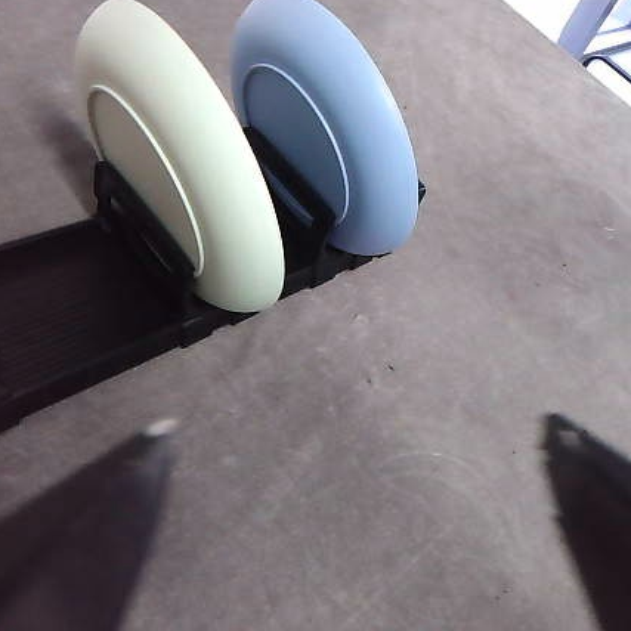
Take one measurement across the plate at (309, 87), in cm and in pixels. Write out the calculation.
Actual span ≈ 18.3 cm
Edge pixels: (247, 8), (410, 231)
Span in the image = √((410 - 247)² + (231 - 8)²) = 276 px
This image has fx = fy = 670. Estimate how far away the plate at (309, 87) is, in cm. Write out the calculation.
Distance from the camera = focal length · actual span / span in the image = 670 · 18.3 / 276 = 44.4 cm
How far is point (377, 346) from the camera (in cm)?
51.4
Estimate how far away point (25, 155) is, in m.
0.516
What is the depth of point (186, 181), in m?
0.337
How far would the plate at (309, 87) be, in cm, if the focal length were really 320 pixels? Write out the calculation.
Distance from the camera = focal length · actual span / span in the image = 320 · 18.3 / 276 = 21.2 cm
